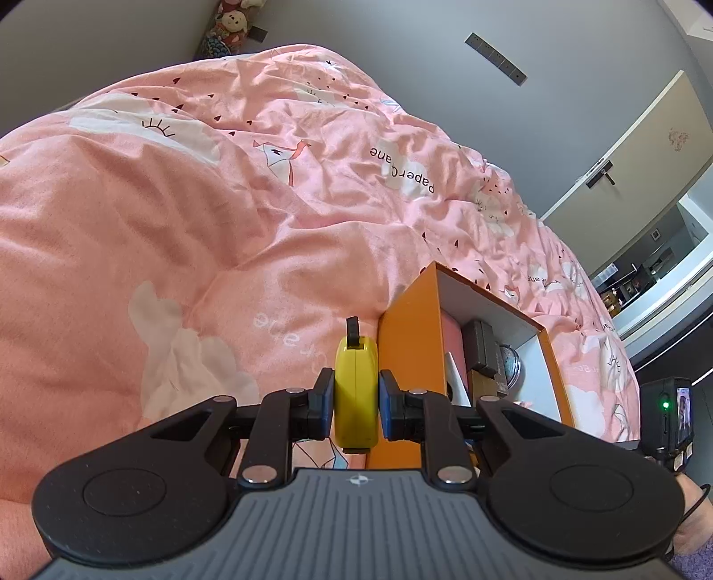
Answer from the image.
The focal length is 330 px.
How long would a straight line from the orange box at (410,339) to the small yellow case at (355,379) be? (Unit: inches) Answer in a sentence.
The distance separating the orange box at (410,339) and the small yellow case at (355,379) is roughly 8.1 inches.
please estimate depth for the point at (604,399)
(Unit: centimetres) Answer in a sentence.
The range from the camera to the point at (604,399) is 39.2 centimetres.
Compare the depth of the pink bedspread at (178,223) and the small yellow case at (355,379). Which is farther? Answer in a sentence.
Given the pink bedspread at (178,223) and the small yellow case at (355,379), the farther one from the lens is the pink bedspread.
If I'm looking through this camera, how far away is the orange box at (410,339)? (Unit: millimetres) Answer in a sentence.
The range from the camera to the orange box at (410,339) is 327 millimetres.
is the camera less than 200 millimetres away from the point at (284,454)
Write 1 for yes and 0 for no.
1
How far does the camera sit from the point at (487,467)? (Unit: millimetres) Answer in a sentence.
The estimated depth of the point at (487,467) from the camera is 77 millimetres.
